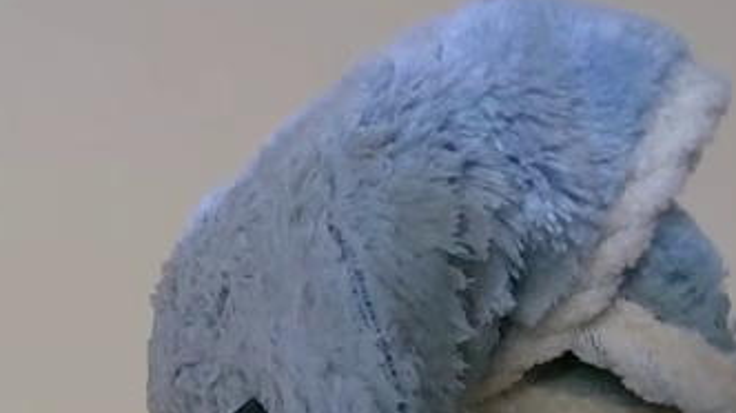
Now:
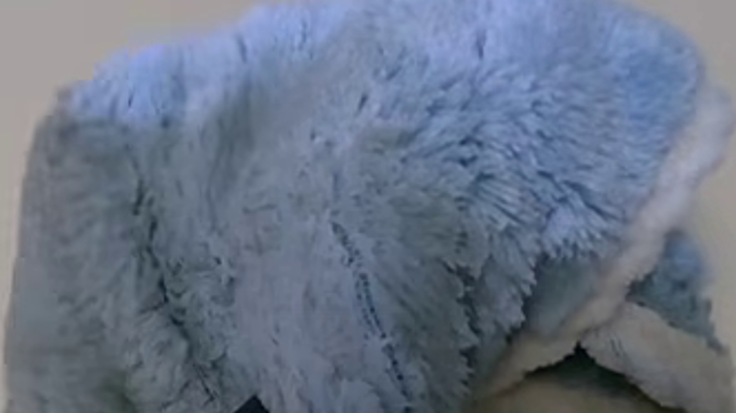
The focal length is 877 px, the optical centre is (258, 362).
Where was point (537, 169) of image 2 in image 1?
moved
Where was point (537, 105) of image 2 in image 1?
moved
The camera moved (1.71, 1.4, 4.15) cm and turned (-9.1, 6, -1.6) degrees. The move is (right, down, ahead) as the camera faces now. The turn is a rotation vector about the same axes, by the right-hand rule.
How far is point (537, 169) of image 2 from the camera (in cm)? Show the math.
Match in image 1: it moved, so can't triangulate
Depth by eye ≈ 11.4 cm
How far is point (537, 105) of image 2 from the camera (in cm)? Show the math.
Match in image 1: it moved, so can't triangulate
Depth by eye ≈ 11.6 cm
